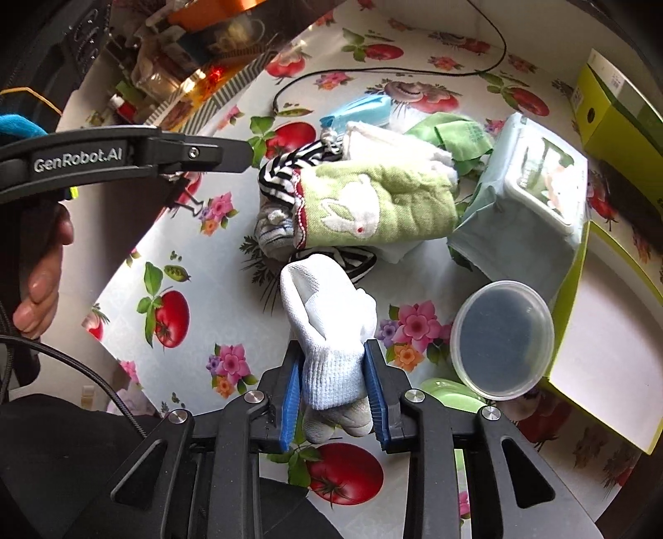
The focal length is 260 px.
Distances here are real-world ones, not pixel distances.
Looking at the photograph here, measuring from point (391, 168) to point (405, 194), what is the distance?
0.064 ft

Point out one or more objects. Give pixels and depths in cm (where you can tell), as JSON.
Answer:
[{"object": "green lid", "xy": [448, 392], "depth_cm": 12.3}, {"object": "rolled white sock", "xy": [327, 315], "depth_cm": 10.6}, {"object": "open yellow-green box tray", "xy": [613, 315]}, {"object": "green rabbit towel", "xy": [373, 207], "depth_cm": 15.2}, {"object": "round lidded plastic tub", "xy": [502, 340], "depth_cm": 12.1}]

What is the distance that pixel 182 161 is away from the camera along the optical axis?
0.090 metres

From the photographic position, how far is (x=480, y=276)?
185mm

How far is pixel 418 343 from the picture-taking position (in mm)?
186

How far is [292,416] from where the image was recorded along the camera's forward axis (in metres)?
0.080

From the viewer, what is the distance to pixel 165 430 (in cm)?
5.6

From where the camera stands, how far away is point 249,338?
0.222m

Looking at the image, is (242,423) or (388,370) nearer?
(242,423)

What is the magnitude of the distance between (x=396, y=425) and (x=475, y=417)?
2.8cm

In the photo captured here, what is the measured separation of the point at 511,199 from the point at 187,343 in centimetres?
31.9

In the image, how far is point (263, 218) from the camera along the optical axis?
7.97 inches

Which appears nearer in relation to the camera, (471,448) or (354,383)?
(471,448)

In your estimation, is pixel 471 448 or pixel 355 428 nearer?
pixel 471 448

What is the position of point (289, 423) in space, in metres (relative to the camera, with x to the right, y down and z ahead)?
(-0.014, 0.047, 0.075)

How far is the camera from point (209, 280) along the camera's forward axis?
25.0 cm

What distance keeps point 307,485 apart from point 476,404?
0.165 metres

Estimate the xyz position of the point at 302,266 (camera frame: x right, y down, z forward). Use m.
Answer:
(-0.014, -0.007, 0.123)
